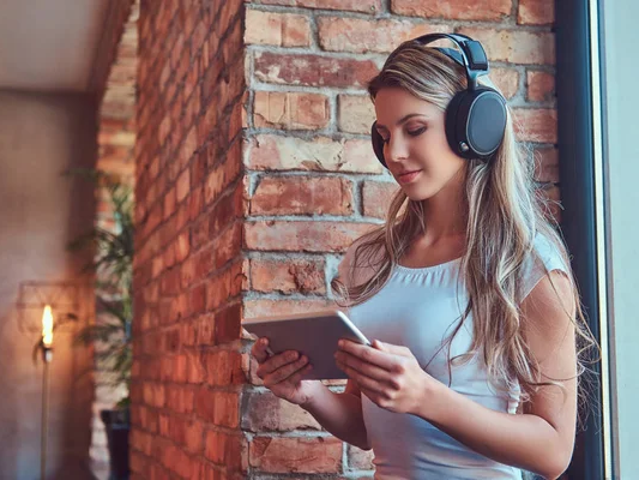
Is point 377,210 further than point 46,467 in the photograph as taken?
No

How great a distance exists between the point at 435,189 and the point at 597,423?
69 centimetres

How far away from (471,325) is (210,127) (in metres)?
1.05

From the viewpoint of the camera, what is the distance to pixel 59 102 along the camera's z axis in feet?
19.3

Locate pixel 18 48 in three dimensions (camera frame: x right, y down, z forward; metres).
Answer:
(-1.61, -1.02, 4.99)

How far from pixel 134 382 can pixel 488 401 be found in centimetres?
239

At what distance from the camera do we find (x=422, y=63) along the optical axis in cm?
131

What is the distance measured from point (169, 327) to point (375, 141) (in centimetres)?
138

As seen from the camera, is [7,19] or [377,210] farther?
[7,19]

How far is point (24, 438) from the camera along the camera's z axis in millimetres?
5513

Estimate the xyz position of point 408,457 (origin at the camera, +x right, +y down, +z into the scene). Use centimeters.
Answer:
(12, 30, 126)

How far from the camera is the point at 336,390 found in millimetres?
1751

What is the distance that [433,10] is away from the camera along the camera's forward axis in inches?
73.1

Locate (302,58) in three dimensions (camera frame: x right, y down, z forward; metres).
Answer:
(-0.03, -0.35, 1.78)

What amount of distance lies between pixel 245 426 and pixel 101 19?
3314 mm

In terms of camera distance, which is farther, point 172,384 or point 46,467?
point 46,467

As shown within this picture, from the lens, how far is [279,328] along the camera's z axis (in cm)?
119

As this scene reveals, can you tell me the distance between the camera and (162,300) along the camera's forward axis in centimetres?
283

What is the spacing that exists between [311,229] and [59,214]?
4.35 metres

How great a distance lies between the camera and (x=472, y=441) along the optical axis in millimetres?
1129

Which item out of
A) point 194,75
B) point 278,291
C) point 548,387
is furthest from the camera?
point 194,75

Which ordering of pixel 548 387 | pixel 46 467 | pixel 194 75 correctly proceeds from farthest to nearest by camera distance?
pixel 46 467 > pixel 194 75 > pixel 548 387

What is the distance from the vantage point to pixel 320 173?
69.6 inches
